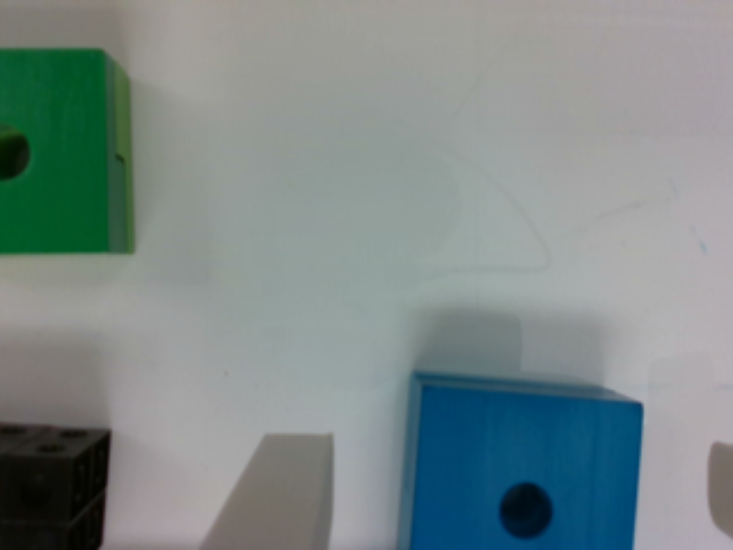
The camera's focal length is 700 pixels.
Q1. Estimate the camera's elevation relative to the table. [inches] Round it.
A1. Approx. 9 inches

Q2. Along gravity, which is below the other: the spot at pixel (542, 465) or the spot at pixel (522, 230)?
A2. The spot at pixel (522, 230)

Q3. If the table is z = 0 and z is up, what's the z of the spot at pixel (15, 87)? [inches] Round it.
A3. Approx. 1 inch

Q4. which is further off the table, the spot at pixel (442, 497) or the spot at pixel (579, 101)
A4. The spot at pixel (442, 497)

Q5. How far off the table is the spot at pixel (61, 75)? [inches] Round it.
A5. Approx. 1 inch

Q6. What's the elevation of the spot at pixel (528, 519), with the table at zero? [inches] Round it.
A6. Approx. 1 inch

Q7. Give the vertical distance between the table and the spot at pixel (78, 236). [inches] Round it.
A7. Approx. 1 inch

